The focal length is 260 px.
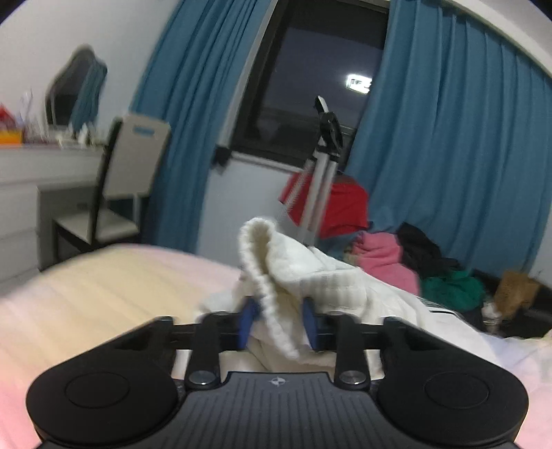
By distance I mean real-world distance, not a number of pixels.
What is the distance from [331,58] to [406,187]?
1011 mm

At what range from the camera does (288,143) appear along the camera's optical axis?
1.599 metres

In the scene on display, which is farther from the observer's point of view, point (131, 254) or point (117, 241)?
point (117, 241)

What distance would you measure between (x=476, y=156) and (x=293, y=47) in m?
1.439

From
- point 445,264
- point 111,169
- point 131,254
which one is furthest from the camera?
point 445,264

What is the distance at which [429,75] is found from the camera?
3.809ft

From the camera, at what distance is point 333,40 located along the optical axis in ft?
4.547

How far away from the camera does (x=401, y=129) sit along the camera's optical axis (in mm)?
1272

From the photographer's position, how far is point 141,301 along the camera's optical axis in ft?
0.921

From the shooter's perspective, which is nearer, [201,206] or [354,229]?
[354,229]

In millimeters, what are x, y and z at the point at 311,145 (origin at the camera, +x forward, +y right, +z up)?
(1562, 207, 608)

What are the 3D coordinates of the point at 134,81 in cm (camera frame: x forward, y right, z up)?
(140.0, -105.5, 115.9)

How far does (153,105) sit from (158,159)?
0.729m

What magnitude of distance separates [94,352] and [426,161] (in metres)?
1.633

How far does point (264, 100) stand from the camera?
1.595 m

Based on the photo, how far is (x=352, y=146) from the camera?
1408mm

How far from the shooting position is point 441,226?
4.507 feet

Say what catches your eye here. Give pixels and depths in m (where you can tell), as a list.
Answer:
- white sweatshirt (327, 276)
- red garment (342, 204): 1.152 m
- metal stand (320, 179): 0.948 m
- chair (127, 173): 0.970 m
